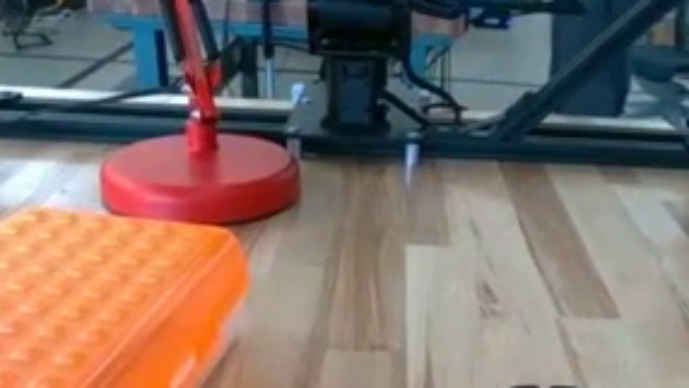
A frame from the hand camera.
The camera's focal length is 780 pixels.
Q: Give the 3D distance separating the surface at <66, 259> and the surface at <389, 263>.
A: 21.4 centimeters
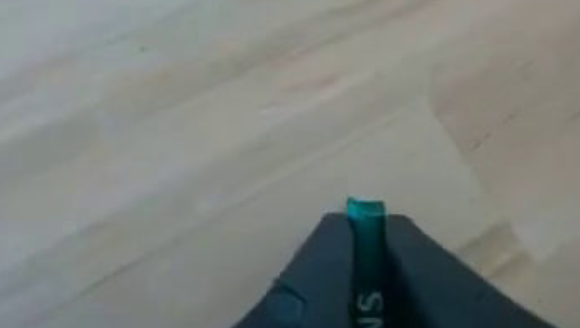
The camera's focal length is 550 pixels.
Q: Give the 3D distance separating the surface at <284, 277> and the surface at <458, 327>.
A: 2.6 centimeters
